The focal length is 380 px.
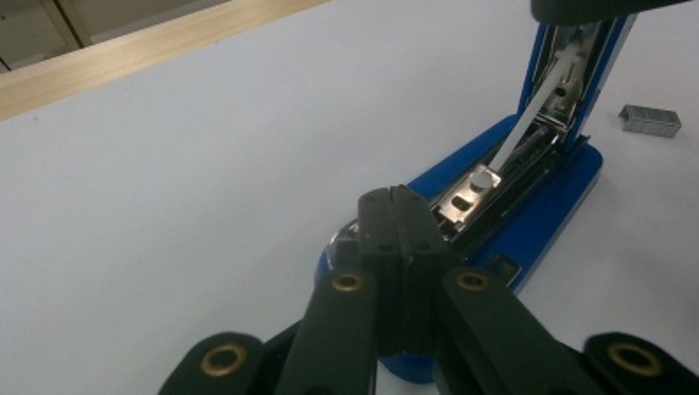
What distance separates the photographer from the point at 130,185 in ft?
0.55

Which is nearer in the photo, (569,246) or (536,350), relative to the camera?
(536,350)

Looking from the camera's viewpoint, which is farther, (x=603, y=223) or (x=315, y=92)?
(x=315, y=92)

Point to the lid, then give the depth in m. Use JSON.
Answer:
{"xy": [585, 67], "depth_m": 0.130}

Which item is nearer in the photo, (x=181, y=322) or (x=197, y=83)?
(x=181, y=322)

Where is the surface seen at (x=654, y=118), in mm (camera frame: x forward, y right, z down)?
(190, 153, -40)

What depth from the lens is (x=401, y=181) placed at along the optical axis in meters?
0.17

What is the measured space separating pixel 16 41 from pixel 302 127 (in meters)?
1.25

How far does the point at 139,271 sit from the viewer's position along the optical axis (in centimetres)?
14.0

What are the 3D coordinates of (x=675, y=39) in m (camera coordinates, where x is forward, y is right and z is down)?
(0.258, 0.223, -0.108)

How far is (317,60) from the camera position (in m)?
0.24

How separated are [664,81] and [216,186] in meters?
0.26

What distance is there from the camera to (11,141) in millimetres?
186

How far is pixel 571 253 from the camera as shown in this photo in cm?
14.6

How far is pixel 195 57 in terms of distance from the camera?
23.9 cm

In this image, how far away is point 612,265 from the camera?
14.2cm

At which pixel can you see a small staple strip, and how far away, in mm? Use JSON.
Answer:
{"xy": [650, 120], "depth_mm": 189}

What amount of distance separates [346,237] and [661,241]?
0.429ft

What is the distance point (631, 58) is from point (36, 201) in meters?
0.34
